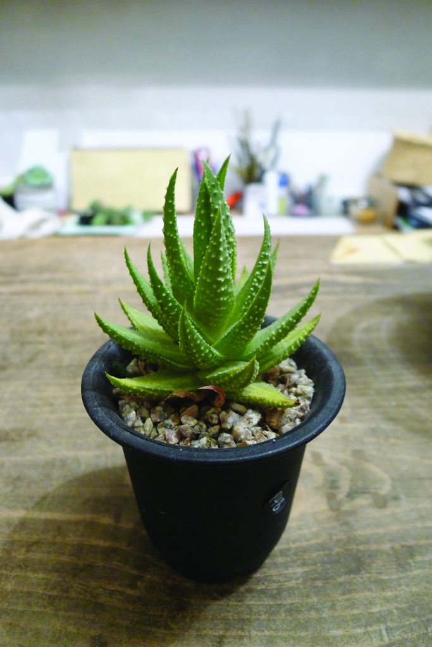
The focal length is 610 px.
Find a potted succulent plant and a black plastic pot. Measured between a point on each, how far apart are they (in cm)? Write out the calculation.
Potted succulent plant: at (224, 367), depth ≈ 21.3 cm
Black plastic pot: at (212, 482), depth ≈ 20.7 cm
Gap in the image plane ≈ 3.9 cm
Depth gap = 21.3 − 20.7 = 0.6 cm
Straight-line distance = √(gap in the image plane² + depth gap²) = √(3.9² + 0.6²) = 3.9 cm
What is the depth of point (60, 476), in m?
0.246
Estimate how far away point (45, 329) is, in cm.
30.3
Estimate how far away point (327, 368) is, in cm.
22.2
